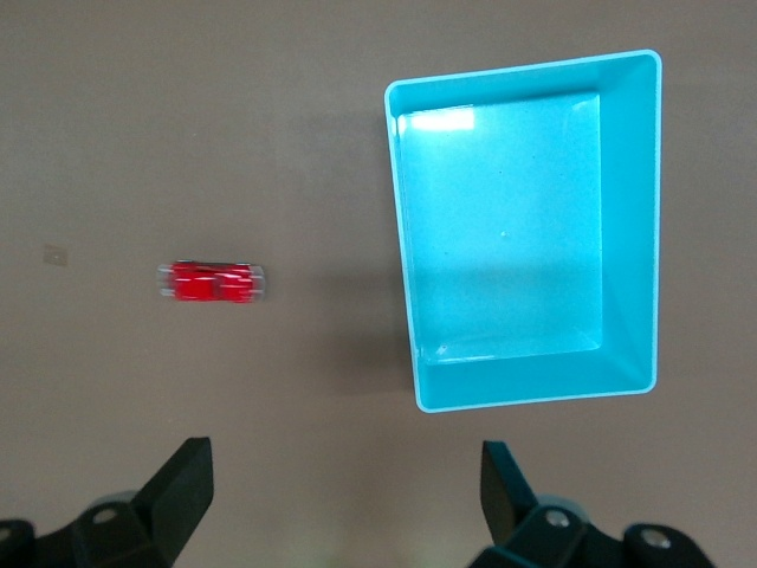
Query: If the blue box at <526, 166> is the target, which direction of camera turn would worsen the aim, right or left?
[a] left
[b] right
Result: a
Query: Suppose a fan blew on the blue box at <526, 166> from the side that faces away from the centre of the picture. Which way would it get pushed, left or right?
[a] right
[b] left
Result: b
